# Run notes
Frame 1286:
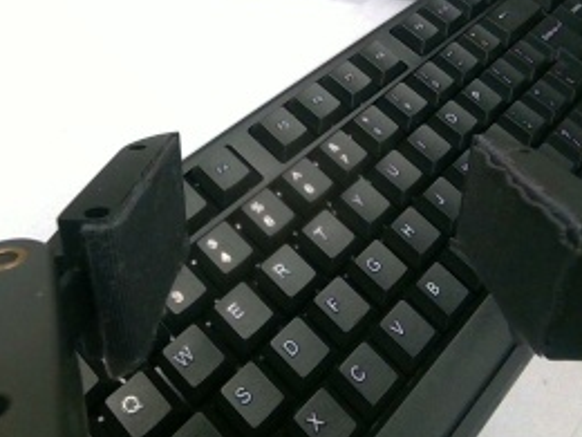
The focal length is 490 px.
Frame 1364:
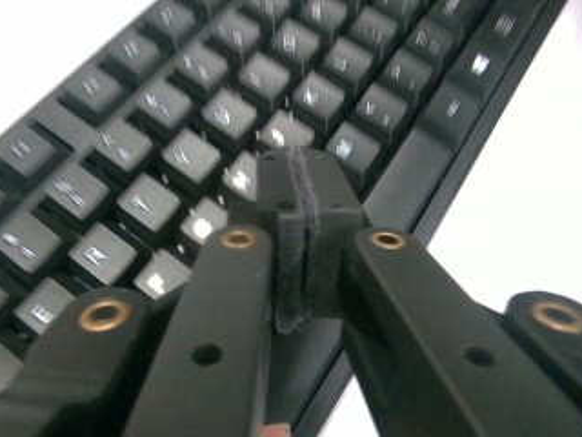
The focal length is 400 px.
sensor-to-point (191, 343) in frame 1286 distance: 13.8 cm
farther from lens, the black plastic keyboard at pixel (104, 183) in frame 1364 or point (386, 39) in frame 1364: Point (386, 39) in frame 1364
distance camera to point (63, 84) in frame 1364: 12.3 cm
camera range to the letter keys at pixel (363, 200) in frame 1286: 16.7 cm
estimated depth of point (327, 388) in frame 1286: 13.9 cm
